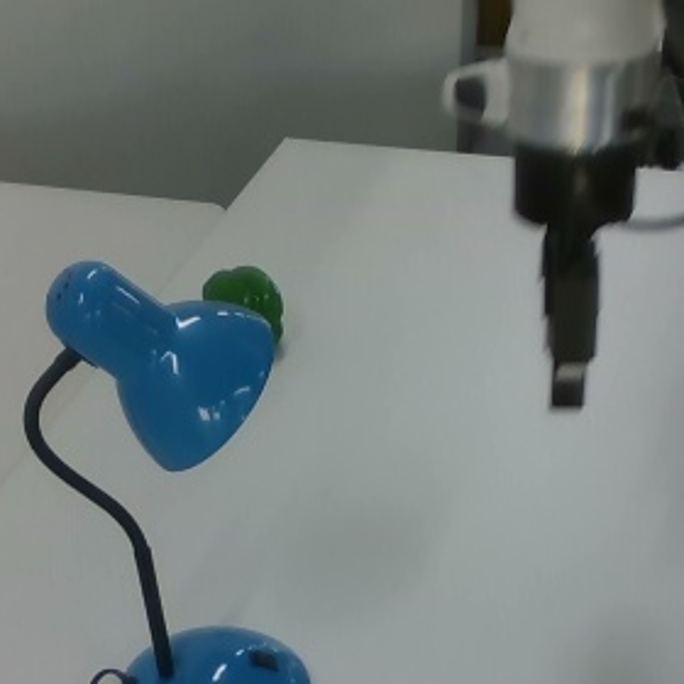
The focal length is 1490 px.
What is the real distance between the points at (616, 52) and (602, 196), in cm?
8.6
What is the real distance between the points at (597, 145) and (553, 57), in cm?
5.7
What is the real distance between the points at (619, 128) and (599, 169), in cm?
2.7
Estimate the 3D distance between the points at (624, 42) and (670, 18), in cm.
8.1
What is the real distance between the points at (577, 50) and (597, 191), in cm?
8.7
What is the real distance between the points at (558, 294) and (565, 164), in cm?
7.5
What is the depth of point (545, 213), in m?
0.896
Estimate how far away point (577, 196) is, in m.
0.884
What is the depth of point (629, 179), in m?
0.891
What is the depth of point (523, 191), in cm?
90.2
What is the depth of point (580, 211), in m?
0.889
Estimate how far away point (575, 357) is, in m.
0.903
